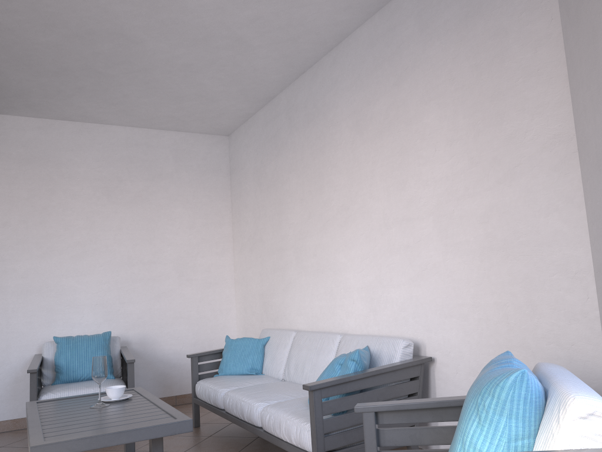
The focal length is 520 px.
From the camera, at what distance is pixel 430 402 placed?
1974 mm

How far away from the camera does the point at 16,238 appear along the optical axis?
15.9ft

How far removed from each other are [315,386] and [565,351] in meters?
1.16

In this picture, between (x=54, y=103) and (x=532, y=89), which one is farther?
(x=54, y=103)

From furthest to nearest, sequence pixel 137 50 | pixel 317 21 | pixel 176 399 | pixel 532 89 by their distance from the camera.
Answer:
1. pixel 176 399
2. pixel 137 50
3. pixel 317 21
4. pixel 532 89

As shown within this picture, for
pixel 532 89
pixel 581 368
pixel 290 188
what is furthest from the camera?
pixel 290 188

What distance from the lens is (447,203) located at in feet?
9.60

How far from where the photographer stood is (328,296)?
13.3ft

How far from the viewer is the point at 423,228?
310 cm

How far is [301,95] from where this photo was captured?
14.6ft

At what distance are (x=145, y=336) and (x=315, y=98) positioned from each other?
292cm

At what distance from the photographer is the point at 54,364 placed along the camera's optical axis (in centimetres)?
450

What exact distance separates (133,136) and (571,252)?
450 cm

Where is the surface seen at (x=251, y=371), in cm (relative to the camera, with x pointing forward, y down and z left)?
(429, 120, 41)

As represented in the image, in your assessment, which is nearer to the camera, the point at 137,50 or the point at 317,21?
the point at 317,21

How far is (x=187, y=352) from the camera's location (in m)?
5.45

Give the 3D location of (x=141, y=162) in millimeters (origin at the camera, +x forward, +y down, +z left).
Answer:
(5499, -667, 1683)

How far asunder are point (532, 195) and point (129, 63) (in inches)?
123

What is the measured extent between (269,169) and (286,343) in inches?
67.6

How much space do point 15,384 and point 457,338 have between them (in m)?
3.97

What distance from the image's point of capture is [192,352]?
5.47m

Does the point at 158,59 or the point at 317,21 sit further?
the point at 158,59

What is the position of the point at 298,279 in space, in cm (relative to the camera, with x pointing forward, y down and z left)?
(448, 46, 2)
